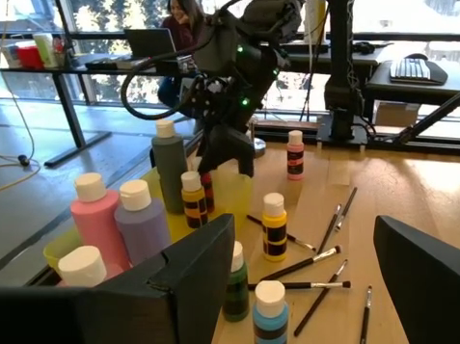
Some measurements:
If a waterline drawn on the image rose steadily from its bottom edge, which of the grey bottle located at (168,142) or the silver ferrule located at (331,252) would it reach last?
The grey bottle
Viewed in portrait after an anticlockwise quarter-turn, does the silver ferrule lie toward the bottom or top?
Top
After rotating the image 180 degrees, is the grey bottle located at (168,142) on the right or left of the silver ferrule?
Right
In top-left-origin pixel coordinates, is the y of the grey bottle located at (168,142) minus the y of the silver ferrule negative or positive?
Negative
